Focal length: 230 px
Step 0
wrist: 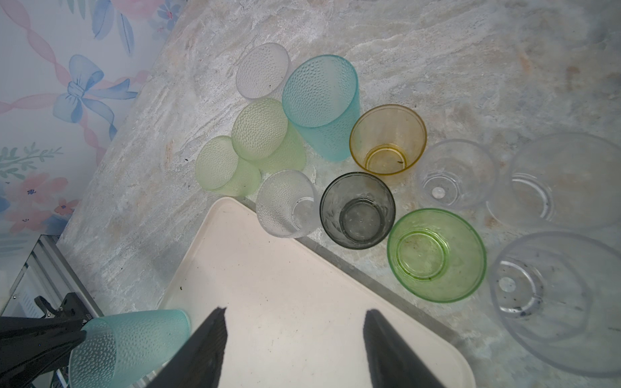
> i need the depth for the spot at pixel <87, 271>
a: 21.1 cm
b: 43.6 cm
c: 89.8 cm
b
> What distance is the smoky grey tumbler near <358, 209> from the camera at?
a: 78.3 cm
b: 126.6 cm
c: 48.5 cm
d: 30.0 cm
d
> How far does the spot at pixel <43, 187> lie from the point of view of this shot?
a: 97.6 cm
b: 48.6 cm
b
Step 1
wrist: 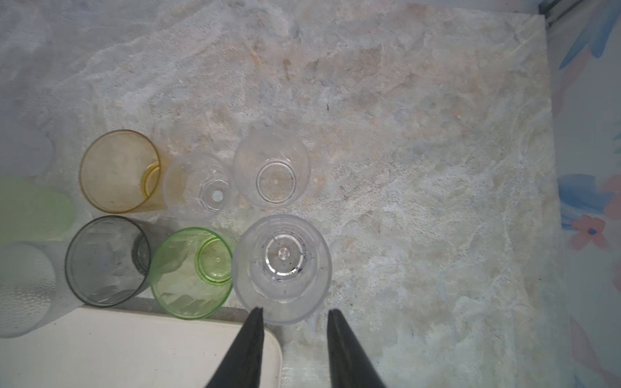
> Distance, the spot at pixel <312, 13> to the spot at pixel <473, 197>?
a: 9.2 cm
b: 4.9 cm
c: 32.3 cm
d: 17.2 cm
c
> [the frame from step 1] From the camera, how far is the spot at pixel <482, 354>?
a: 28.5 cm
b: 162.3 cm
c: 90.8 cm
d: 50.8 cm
a
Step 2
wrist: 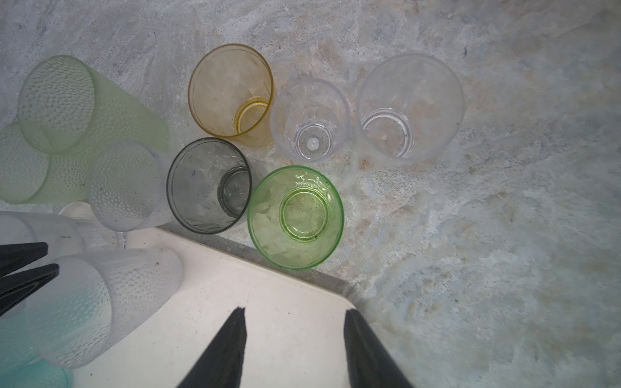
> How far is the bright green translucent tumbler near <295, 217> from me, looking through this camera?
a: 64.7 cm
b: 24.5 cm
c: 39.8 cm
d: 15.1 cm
b
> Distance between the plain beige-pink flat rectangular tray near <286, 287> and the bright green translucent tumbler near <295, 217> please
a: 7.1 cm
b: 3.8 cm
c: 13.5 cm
a
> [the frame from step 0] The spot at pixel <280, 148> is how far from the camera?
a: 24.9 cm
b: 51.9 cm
a
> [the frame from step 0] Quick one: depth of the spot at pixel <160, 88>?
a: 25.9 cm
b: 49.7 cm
b
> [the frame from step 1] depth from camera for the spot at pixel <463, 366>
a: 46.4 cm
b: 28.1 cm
b
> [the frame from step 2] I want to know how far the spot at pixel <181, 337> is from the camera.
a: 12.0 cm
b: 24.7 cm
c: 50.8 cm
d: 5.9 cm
b
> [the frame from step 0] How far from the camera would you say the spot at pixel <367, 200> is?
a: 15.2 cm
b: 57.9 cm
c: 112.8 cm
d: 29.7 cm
d
